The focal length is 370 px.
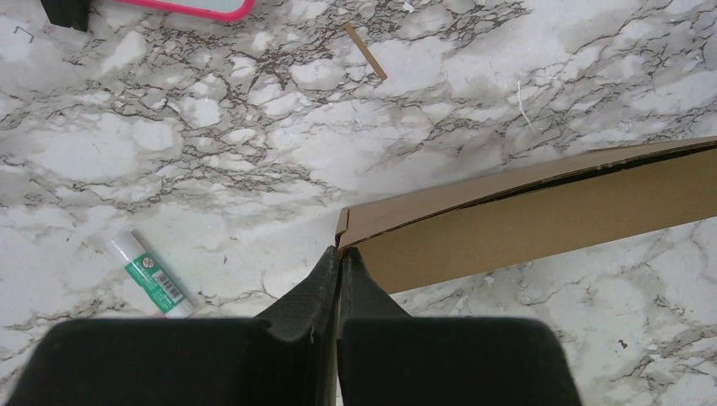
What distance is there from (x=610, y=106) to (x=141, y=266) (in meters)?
0.384

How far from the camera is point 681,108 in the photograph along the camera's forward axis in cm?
28.4

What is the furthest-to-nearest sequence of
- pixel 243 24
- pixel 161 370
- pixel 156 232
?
pixel 156 232 > pixel 243 24 > pixel 161 370

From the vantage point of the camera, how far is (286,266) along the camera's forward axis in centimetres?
29.8

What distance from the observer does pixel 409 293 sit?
0.303 m

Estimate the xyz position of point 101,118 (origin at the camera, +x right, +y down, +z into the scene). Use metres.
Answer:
(-0.200, -0.068, 0.279)

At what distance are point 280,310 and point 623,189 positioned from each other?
0.162 metres

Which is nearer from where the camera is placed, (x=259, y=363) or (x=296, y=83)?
(x=259, y=363)

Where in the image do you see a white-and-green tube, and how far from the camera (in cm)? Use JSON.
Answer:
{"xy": [149, 273], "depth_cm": 28.0}

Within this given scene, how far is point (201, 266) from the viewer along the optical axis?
0.297 metres

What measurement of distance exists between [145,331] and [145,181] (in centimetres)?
29.7

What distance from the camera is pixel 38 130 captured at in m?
0.280

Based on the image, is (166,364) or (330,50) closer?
(166,364)

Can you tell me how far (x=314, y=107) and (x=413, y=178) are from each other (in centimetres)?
9.5

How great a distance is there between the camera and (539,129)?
0.934 feet

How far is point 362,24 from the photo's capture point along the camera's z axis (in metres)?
0.272

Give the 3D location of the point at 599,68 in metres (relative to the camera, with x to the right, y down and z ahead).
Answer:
(0.183, -0.106, 0.279)

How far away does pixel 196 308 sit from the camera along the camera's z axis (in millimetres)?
302
